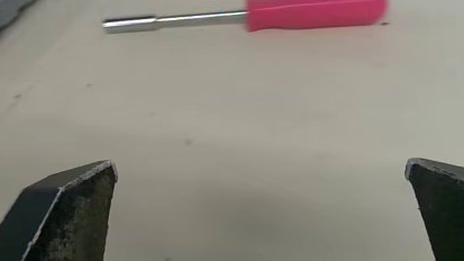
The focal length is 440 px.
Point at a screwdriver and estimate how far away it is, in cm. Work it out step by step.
Location: (337, 7)
Endpoints: (103, 24), (387, 3)
Size in the image = sqrt((387 - 103)**2 + (24 - 3)**2) = 285 px
Actual size ~ 16.8 cm
Distance from the camera = focal length * actual size / size in the image = 440 * 16.8 / 285 = 25.9 cm
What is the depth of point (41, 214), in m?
0.066
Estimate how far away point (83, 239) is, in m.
0.080
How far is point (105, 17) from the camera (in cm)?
28.4
